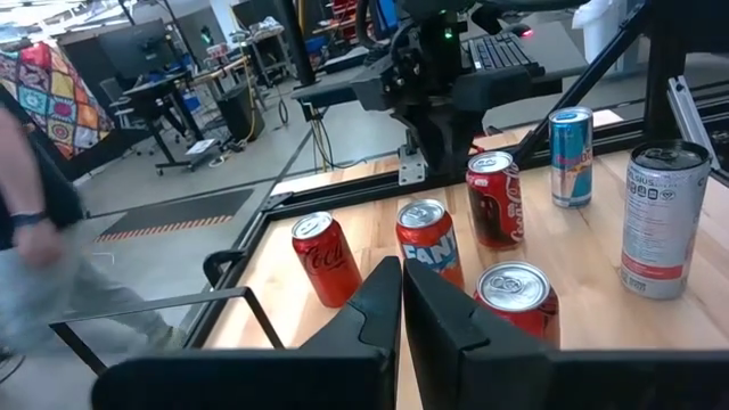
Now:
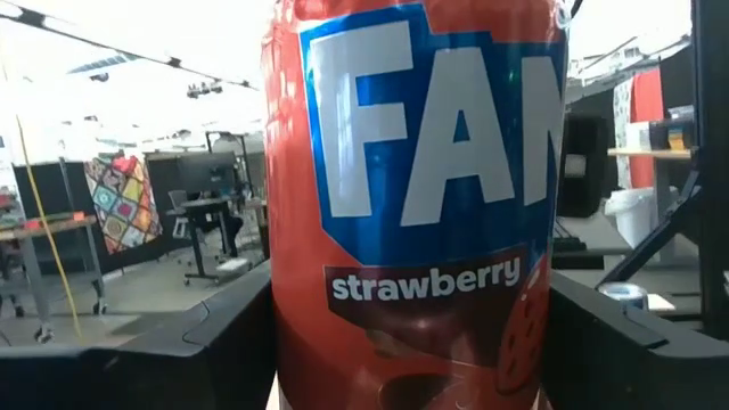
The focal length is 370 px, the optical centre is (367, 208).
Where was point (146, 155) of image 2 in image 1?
[57, 39]
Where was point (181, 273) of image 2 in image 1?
[151, 165]
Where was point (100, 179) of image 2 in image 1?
[17, 78]
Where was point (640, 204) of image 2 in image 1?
[610, 10]
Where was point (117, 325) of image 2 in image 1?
[107, 226]
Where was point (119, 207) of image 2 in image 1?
[55, 108]
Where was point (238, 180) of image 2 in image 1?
[177, 53]
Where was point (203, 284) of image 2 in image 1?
[177, 171]
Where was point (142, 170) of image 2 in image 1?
[62, 59]
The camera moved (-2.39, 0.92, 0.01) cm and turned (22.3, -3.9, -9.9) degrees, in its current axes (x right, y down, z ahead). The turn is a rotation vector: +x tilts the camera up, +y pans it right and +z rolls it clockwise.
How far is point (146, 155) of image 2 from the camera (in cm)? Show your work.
In image 1: (57, 39)
Lens distortion: small
Corrected for the turn = (57, 39) rotated by (-22.3, 3.9, 9.9) degrees = (144, 157)
Shift in x = 144 - 146 = -2 px, too small to triangulate
Depth: about 496.9 cm
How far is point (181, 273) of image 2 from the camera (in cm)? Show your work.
In image 1: (151, 165)
Lens distortion: small
Corrected for the turn = (151, 165) rotated by (-22.3, 3.9, 9.9) degrees = (179, 276)
Shift in y = 276 - 273 = 3 px, too small to triangulate
Depth: about 464.2 cm
